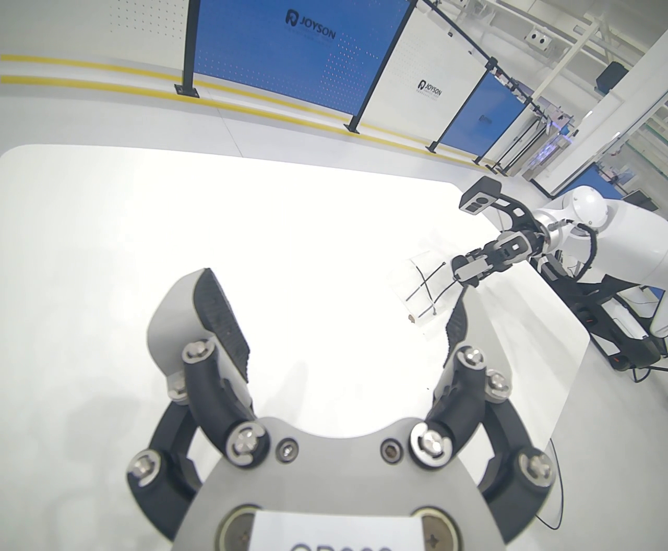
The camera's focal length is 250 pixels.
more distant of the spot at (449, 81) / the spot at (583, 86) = spot at (583, 86)
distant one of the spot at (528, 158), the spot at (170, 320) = spot at (528, 158)
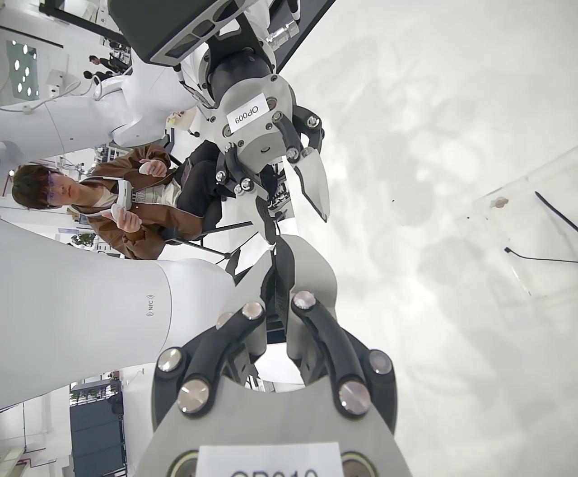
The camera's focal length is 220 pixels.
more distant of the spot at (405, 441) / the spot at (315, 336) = spot at (405, 441)
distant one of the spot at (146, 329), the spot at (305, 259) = spot at (146, 329)
